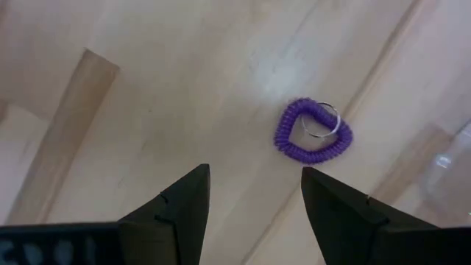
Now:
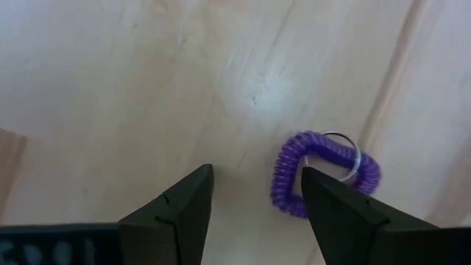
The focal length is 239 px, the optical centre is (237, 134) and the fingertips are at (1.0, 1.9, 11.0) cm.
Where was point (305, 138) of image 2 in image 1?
[305, 102]
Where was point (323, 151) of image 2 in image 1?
[315, 114]
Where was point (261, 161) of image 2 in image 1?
[271, 114]
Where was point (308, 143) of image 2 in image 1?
[306, 106]
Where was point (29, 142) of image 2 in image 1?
[121, 71]
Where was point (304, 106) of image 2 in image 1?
[308, 80]
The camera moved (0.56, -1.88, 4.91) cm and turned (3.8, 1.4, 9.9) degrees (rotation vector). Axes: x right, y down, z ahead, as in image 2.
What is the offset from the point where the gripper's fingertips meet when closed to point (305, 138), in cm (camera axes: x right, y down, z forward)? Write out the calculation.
In image 1: (305, 102)
Lens distortion: small
With the camera's turn undone = (305, 102) rotated by (-3.8, -1.4, -9.9) degrees = (293, 108)
Shift in y = 108 - 138 = -30 px
Pixels from centre = 108 - 134 = -26 px
Depth = (focal length * move down - pixels from centre * move ahead) / shift = (239 * (-1.88) - (-26) * 4.91) / (-30) = (-449.32 - (-127.66)) / (-30) = -321.66 / (-30) = 10.7 cm
Right of the camera = (x - centre x) * depth / focal length = (305 - 237) * 10.7 / 239 = 3.0 cm
Down from the camera = (y - centre y) * depth / focal length = (138 - 134) * 10.7 / 239 = 0.2 cm
Offset = (right, down, depth) - fingertips = (3.0, 0.2, 10.7) - (1.0, 1.9, 11.0) = (2.0, -1.7, -0.3) cm
Between the fingers? maybe
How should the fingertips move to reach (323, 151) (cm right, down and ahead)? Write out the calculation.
In image 1: (315, 114)
Lens distortion: small
With the camera's turn undone = (315, 114) rotated by (-3.8, -1.4, -9.9) degrees = (305, 117)
Shift in y = 117 - 151 = -34 px
Pixels from centre = 117 - 134 = -17 px
Depth = (focal length * move down - pixels from centre * move ahead) / shift = (239 * (-1.88) - (-17) * 4.91) / (-34) = (-449.32 - (-83.47)) / (-34) = -365.85 / (-34) = 10.8 cm
Right of the camera = (x - centre x) * depth / focal length = (323 - 237) * 10.8 / 239 = 3.9 cm
Down from the camera = (y - centre y) * depth / focal length = (151 - 134) * 10.8 / 239 = 0.8 cm
Offset = (right, down, depth) - fingertips = (3.9, 0.8, 10.8) - (1.0, 1.9, 11.0) = (2.9, -1.1, -0.2) cm
Between the fingers? maybe
